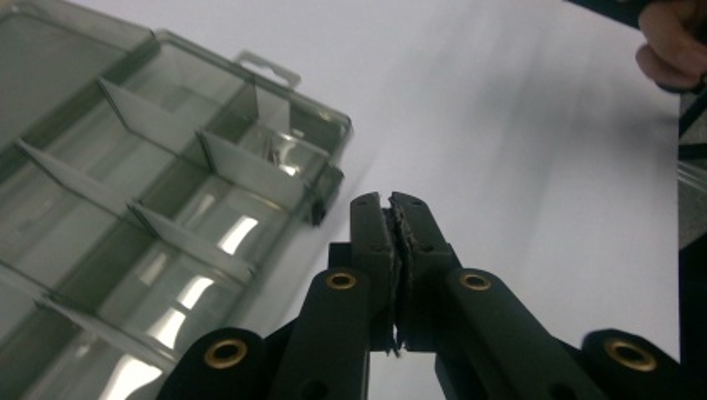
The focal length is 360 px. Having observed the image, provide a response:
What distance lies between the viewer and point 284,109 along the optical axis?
0.218m

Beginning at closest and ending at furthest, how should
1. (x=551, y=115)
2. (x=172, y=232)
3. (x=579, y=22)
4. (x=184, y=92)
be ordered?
(x=172, y=232), (x=184, y=92), (x=551, y=115), (x=579, y=22)

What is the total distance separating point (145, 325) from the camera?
0.175 m

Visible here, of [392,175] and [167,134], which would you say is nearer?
[167,134]

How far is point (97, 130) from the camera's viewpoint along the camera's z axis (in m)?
0.217

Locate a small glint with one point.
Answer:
[289, 170]

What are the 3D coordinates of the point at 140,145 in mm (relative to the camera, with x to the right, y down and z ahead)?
(-129, -33, 220)

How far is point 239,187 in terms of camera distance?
0.710 ft

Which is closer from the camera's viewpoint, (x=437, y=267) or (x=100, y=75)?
(x=437, y=267)

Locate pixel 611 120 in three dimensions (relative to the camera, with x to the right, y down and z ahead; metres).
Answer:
(0.218, -0.066, 0.301)

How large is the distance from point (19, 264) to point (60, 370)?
0.060 metres

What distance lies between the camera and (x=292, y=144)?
9.34 inches

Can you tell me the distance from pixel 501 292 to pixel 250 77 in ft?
0.612

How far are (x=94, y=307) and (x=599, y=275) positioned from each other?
28.6 cm

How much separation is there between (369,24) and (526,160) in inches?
6.78

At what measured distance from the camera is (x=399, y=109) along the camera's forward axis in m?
0.268

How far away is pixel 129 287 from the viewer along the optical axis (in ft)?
0.593

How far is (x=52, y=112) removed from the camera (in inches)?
6.98
